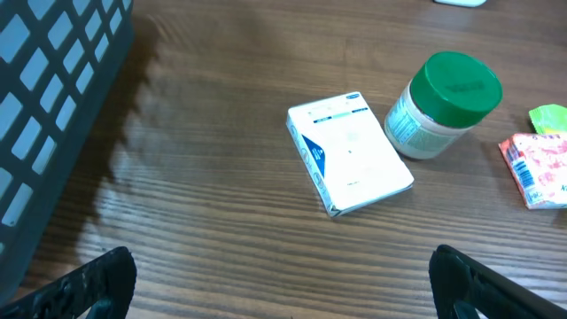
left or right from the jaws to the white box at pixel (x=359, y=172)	right
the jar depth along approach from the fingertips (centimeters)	15.6
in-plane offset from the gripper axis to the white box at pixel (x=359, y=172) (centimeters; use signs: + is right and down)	[6.7, 4.9]
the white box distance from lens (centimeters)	25.4
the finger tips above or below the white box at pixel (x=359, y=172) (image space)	below
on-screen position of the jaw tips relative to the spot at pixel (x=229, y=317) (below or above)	above
